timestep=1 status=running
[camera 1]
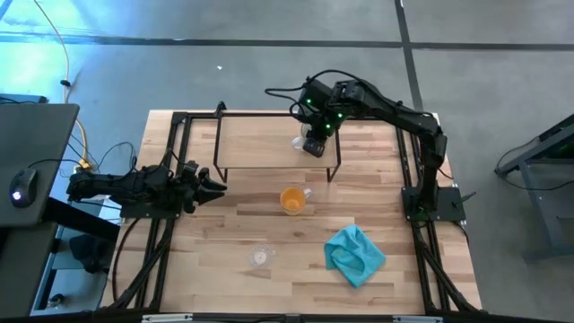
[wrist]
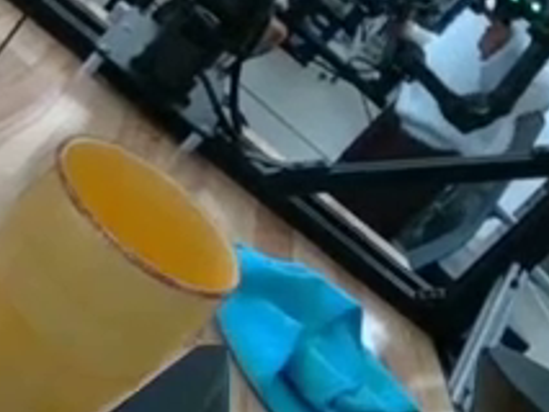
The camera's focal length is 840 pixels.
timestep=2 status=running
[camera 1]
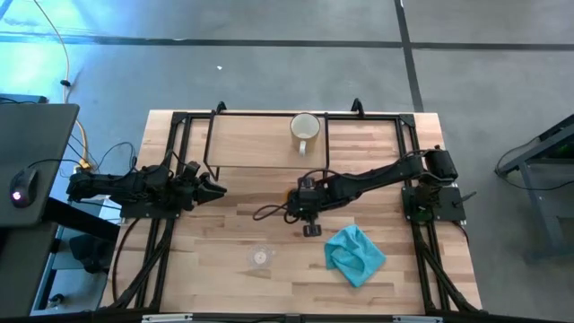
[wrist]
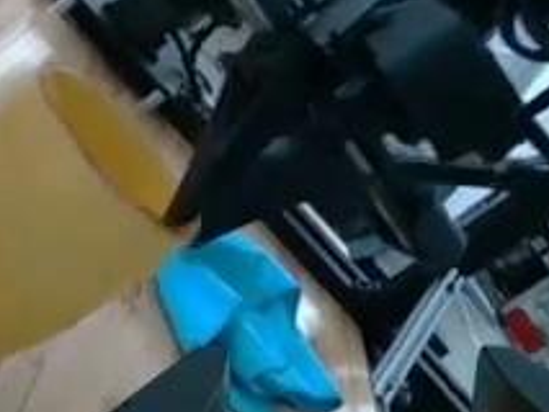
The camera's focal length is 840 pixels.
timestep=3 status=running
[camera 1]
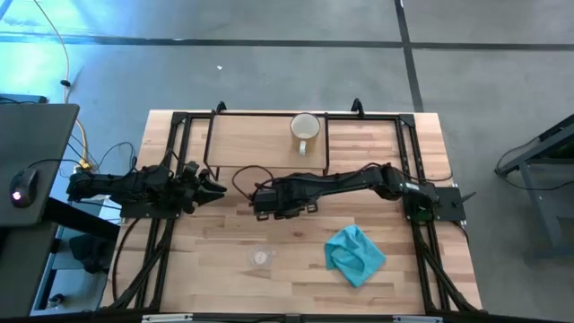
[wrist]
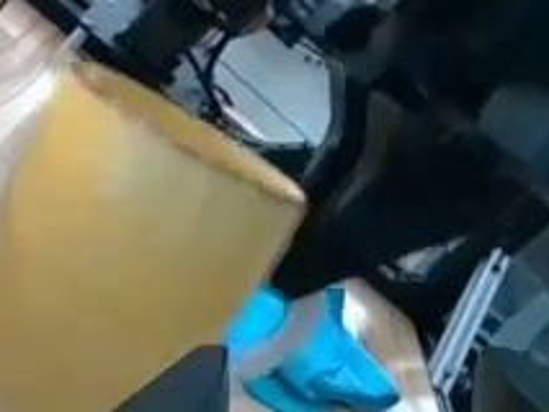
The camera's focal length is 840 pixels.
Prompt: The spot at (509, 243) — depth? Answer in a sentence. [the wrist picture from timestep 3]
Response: The photo places the spot at (509, 243) at a depth of 31.8 inches.

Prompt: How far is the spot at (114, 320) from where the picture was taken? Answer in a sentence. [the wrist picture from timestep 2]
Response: The distance between the lens and the spot at (114, 320) is 18.3 inches.

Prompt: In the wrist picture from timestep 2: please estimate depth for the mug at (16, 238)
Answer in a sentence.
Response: Looking through the camera, the mug at (16, 238) is about 11.4 inches away.

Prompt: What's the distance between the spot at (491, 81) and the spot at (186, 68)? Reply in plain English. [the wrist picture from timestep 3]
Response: Straight-line distance, the spot at (491, 81) to the spot at (186, 68): 21.2 inches.

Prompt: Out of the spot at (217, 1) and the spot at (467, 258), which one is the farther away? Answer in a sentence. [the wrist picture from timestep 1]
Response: In terms of distance to the camera, between the spot at (217, 1) and the spot at (467, 258) the larger belongs to the spot at (467, 258).

